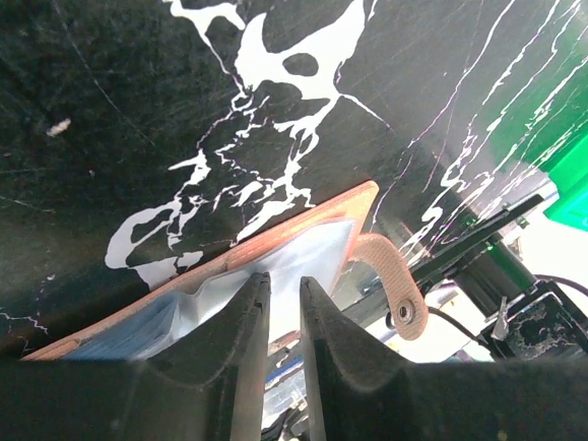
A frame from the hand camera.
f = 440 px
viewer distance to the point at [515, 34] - 12 cm
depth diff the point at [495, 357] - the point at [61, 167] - 34 cm
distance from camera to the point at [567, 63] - 17 cm
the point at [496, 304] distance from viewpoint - 41 cm
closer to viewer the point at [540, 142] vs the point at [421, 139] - the point at [421, 139]
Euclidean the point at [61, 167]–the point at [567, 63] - 19 cm
